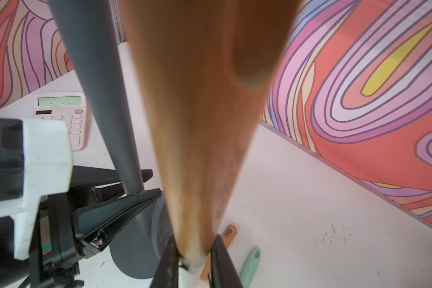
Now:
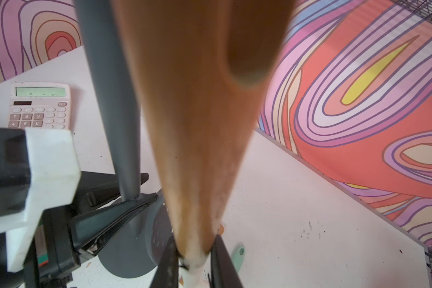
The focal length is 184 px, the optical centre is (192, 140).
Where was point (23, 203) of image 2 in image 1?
[21, 188]
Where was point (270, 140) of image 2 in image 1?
[285, 139]
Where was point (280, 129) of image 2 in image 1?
[296, 126]
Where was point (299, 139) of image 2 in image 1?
[317, 136]
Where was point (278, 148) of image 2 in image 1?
[294, 147]
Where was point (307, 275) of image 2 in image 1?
[331, 282]
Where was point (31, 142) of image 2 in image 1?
[27, 130]
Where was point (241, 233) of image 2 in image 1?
[256, 236]
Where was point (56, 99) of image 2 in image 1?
[72, 107]
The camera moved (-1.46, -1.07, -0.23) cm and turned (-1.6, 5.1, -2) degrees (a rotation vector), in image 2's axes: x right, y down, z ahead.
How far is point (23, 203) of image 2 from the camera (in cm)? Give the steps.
Same point in image 1: (21, 188)
Lens distortion: small, but non-square pixels can throw off triangulation
Estimated depth ≈ 8.7 cm
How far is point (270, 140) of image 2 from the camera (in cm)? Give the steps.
Same point in image 1: (285, 139)
Lens distortion: small
Corrected for the turn = (285, 139) rotated by (1.6, -5.1, 2) degrees = (265, 137)
Parallax in x = 265 - 270 = -5 px, too small to triangulate
Estimated depth ≈ 56.7 cm
